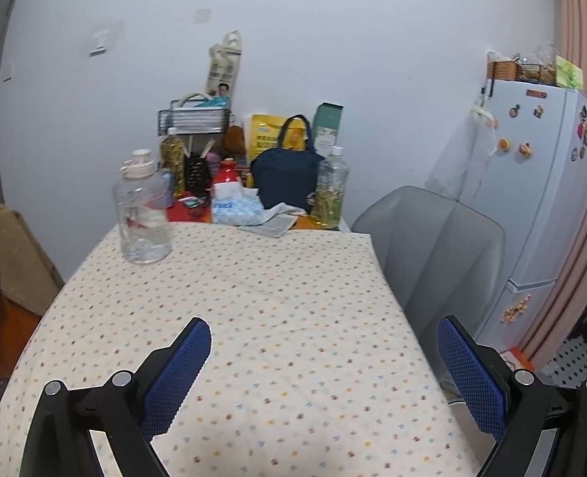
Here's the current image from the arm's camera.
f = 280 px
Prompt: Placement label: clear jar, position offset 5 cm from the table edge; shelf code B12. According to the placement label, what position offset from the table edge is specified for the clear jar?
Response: The label specifies a position offset of 5 cm from the table edge.

Prompt: How much deeper does the tissue pack at (235, 212) sit in the image than the dotted tablecloth at (249, 314), in centimetres? Roughly is fine.
Response: The tissue pack at (235, 212) is 26 cm farther back.

Prompt: Along the viewing direction, how far away is the point at (333, 194), in centimetres? Roughly is fine.
Response: The camera is 78 cm from the point at (333, 194).

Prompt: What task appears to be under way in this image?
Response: No specific task is evident, as the gripper is open and holds nothing above the table.

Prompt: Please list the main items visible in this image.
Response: Table, clear jar, bottles, bag, wire rack, chair, refrigerator

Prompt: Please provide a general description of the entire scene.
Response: A table with a pale, small-patterned covering extends away from the camera toward a plain light wall. Various containers and household items are gathered at its far end, while a grey chair and a light-coloured refrigerator stand to the right. Two dark gripper fingers with blue inner surfaces appear at the lower edges of the view.

